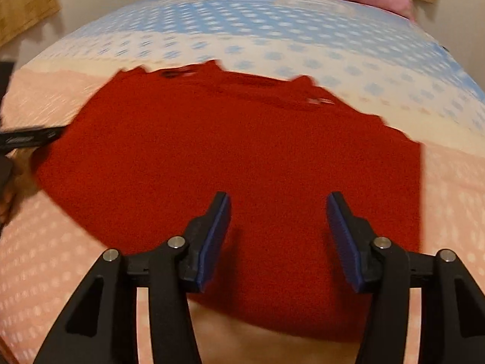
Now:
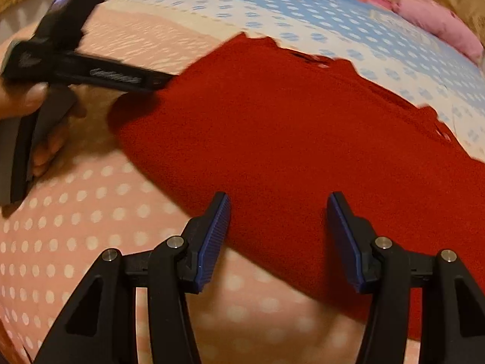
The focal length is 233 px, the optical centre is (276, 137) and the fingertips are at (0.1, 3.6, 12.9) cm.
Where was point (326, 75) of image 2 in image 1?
[186, 84]
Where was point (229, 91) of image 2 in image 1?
[106, 126]
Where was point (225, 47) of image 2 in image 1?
[105, 87]
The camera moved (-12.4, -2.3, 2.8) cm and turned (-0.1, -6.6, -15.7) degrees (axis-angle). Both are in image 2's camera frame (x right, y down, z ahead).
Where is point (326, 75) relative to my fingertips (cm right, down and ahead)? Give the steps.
Same point in image 1: (186, 84)
Lens distortion: too large to triangulate
Estimated depth ≈ 26.0 cm
Right of the camera ≈ 5.7 cm
Down from the camera ≈ -7.2 cm
Offset = (right, down, depth) - fingertips = (5.7, -7.2, 26.0) - (0.1, 3.6, 12.9) = (5.6, -10.8, 13.1) cm
Between the fingers? no
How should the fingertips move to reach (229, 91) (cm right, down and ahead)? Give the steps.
Same point in image 1: (106, 126)
Lens distortion: too large to triangulate
Estimated depth ≈ 19.3 cm
Right of the camera ≈ -4.1 cm
Down from the camera ≈ -3.9 cm
Offset = (right, down, depth) - fingertips = (-4.1, -3.9, 19.3) - (0.1, 3.6, 12.9) = (-4.2, -7.5, 6.4) cm
Between the fingers? no
